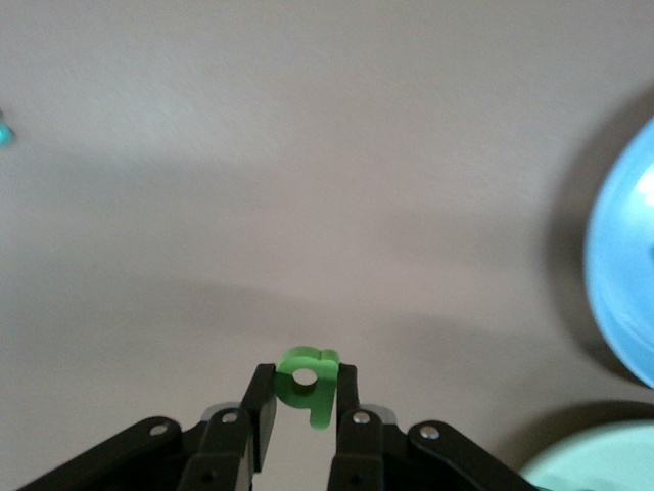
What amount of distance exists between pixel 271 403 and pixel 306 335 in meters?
0.119

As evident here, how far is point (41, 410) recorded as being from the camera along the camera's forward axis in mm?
293

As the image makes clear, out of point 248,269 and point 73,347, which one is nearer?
point 248,269

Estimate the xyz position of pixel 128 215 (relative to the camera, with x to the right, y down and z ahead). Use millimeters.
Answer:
(-133, -23, 259)

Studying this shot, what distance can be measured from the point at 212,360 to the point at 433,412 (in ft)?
0.513

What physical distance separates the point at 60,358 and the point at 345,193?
0.775 ft

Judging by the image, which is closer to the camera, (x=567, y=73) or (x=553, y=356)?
(x=567, y=73)

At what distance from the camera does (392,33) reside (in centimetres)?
22.7

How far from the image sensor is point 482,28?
0.223 m

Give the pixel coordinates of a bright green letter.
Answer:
(308, 381)

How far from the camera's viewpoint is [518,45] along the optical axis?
0.732 ft

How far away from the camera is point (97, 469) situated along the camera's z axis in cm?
9.3

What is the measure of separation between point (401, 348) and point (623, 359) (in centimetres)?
13.1

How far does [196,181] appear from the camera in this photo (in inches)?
9.89

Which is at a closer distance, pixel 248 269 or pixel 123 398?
pixel 248 269

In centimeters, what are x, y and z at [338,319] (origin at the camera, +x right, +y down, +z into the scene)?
(0.6, 4.6, 26.1)

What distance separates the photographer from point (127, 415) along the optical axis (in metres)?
0.288

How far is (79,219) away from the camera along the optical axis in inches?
10.32
